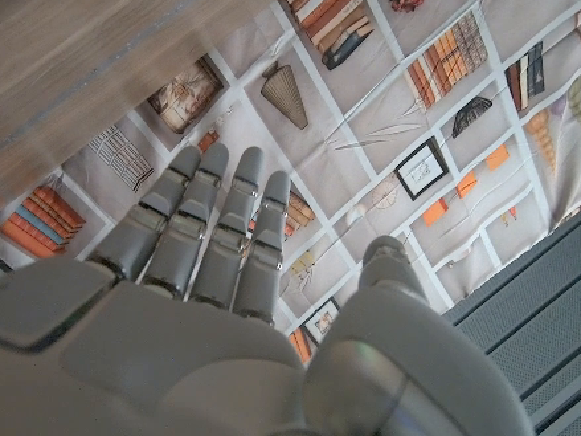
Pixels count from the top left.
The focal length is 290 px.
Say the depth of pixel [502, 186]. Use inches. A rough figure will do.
around 34 inches
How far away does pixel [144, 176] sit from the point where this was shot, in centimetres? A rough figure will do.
around 58 centimetres
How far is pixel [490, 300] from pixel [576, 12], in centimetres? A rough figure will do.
around 131 centimetres
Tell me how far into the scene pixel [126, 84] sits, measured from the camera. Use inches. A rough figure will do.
around 15 inches
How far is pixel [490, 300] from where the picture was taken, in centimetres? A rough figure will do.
around 174 centimetres
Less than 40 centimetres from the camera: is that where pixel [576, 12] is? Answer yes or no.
no
